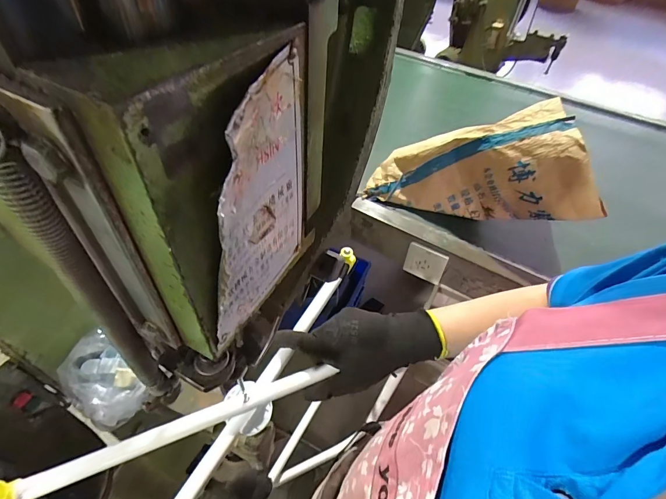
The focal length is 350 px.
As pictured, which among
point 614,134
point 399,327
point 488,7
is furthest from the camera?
point 488,7

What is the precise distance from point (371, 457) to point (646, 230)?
1624 millimetres

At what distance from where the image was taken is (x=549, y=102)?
2.494 feet

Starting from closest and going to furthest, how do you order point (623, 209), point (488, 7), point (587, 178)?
point (587, 178), point (623, 209), point (488, 7)

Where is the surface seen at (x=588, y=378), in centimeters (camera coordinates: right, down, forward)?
(12.8, 6.5, 17.6)

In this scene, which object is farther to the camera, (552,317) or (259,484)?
(259,484)

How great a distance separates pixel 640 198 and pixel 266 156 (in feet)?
5.481

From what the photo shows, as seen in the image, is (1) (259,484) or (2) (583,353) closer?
(2) (583,353)

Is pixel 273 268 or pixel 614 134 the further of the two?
pixel 614 134

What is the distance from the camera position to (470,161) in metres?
0.768

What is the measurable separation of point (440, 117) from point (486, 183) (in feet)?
3.182

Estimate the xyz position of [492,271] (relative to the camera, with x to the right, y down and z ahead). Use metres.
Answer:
(0.332, 0.045, 0.727)

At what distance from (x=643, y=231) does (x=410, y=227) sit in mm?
1185

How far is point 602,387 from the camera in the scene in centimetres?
17.0

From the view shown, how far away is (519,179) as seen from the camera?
0.706 m

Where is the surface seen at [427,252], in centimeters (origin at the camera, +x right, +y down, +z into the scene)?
(20.6, 0.7, 76.9)

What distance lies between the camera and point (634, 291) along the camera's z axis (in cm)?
21.1

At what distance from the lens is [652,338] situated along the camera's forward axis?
0.563 ft

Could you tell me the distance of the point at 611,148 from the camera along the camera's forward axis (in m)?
1.237

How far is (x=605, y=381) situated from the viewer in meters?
0.171

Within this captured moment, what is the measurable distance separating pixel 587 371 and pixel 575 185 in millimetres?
580

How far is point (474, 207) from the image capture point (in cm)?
82.1

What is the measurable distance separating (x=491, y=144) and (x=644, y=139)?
920 millimetres
